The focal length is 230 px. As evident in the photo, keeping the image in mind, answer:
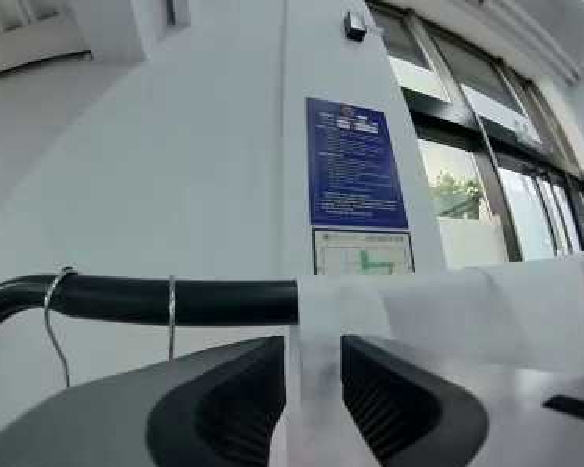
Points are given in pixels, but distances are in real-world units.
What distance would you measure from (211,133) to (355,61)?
69.8 centimetres

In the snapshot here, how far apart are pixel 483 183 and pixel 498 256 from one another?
51.7 centimetres

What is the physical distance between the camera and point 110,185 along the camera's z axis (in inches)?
21.74

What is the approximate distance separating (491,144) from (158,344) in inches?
86.13

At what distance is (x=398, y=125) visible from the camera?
76.9 centimetres

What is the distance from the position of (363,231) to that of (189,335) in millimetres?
491

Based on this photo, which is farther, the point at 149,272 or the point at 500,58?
the point at 500,58

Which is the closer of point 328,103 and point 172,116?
point 172,116

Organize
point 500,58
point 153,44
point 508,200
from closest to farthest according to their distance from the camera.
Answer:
point 153,44
point 508,200
point 500,58

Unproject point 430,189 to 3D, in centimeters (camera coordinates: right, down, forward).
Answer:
(46.4, -14.6, 70.7)

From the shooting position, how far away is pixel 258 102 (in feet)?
2.281

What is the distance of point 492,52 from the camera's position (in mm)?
2169

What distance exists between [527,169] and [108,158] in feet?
9.014

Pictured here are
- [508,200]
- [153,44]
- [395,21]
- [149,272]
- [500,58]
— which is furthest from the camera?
[500,58]

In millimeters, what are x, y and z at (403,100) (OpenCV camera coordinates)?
(453, -550, 825)

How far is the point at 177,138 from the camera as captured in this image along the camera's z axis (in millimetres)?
619

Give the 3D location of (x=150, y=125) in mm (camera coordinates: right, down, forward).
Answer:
(-427, -315, 619)

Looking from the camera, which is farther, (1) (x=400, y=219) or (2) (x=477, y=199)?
(2) (x=477, y=199)

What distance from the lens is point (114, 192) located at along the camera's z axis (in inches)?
21.63

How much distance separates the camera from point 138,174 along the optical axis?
22.53 inches

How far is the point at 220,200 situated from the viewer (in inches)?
23.01

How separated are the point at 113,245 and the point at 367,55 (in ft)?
3.942

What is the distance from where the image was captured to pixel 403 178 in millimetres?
695
